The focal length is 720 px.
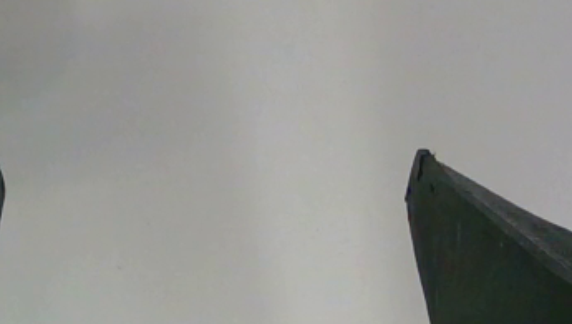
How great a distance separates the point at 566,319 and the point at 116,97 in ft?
0.80

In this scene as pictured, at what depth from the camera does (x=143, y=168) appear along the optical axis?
30.6 centimetres

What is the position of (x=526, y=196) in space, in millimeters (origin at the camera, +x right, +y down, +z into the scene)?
(95, 13, 301)

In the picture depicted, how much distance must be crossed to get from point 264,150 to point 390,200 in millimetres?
56

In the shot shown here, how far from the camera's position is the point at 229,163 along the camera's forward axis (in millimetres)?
304

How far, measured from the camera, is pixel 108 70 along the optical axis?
0.998 feet

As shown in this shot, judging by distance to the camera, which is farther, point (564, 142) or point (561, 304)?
point (564, 142)

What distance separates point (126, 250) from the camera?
30.7 cm

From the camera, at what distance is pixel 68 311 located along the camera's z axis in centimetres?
31.0

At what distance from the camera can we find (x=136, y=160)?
1.003ft

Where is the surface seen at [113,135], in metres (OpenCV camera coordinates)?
(-0.075, -0.012, 0.305)

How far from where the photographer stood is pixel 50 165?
12.08 inches

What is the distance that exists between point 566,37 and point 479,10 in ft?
0.12

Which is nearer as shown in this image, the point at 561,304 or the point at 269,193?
the point at 561,304

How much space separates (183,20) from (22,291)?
0.452 ft

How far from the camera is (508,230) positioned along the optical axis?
10.9 centimetres

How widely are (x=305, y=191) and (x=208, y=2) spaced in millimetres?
90

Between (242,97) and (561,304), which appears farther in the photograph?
(242,97)

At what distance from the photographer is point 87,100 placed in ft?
1.00

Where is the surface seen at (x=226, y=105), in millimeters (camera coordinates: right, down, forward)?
(-26, -24, 303)

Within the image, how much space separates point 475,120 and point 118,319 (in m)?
0.17
